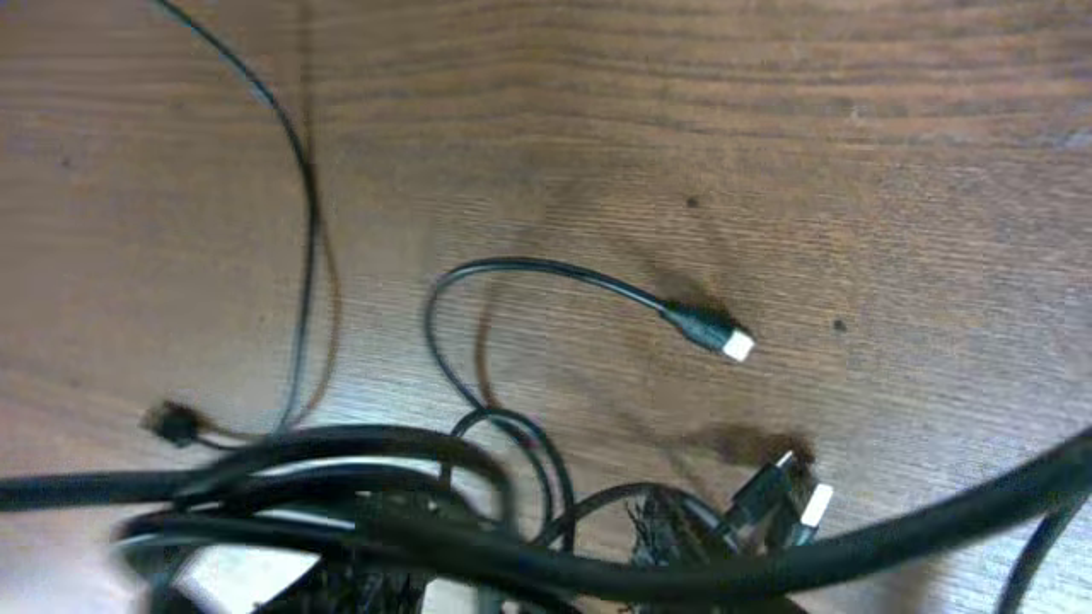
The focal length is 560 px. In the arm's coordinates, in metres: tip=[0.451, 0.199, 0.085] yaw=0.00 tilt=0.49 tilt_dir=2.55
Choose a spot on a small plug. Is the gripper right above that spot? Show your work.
Small plug: pixel (707, 326)
Going straight down, the gripper lands at: (655, 375)
Gap right in the image ≈ 0.016 m
Gap up in the image ≈ 0.017 m
Image right, in the arm's axes = (cos(yaw), sin(yaw)) = (cos(0.00), sin(0.00)) = (1.000, 0.000)
Image up, in the arm's axes = (-sin(yaw), cos(yaw)) = (0.000, 1.000)
Move = gap right * image right + gap up * image up = 0.016 * (1.000, 0.000) + 0.017 * (0.000, 1.000) = (0.016, 0.017) m
New position = tip + move = (0.451, 0.199) + (0.016, 0.017) = (0.467, 0.216) m
Distance to move = sqrt(0.016^2 + 0.017^2) = 0.023 m
Lined up (within 0.02 m)? 0.023 >= 0.02, so no
